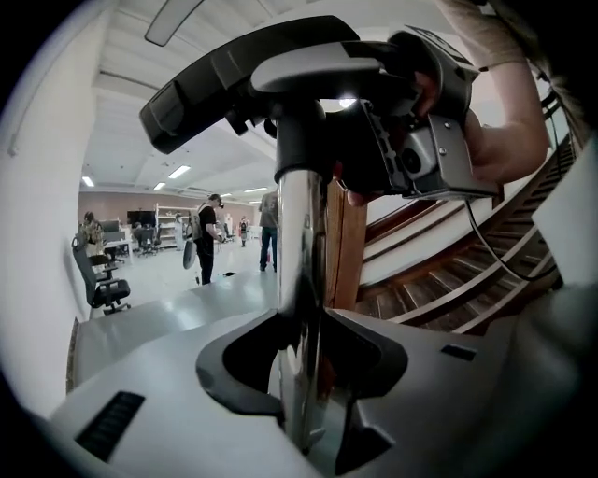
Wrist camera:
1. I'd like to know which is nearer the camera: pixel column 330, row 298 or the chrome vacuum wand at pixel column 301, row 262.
Closer: the chrome vacuum wand at pixel column 301, row 262
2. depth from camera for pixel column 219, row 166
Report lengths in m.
3.167 m.
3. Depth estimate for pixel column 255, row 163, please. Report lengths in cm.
Roughly 321.9 cm from the viewpoint.
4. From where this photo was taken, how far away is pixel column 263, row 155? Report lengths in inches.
Its depth is about 100.4 in.
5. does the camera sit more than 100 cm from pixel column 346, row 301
no
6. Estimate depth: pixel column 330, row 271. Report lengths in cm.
Depth: 44.6 cm.
